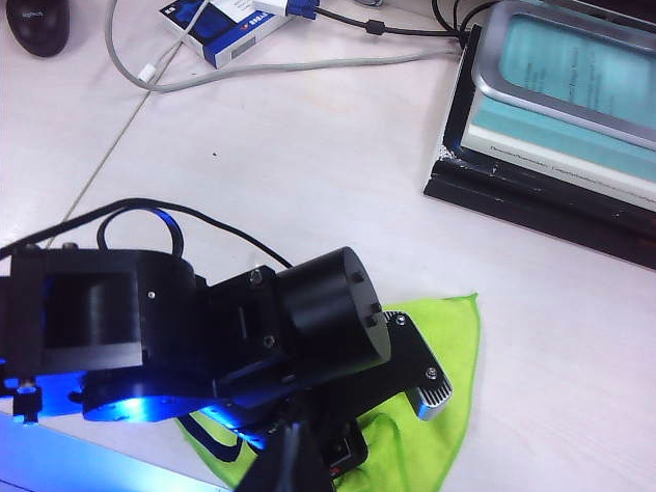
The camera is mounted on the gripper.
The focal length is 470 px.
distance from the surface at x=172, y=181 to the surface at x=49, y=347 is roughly 345mm
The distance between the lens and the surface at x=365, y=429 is 375mm.
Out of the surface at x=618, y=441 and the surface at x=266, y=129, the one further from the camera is the surface at x=266, y=129.
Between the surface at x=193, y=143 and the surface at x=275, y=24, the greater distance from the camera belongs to the surface at x=275, y=24.
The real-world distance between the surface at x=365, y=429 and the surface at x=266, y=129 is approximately 328mm.
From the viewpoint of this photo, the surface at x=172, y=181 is 485mm away.
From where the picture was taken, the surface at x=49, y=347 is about 161mm away.
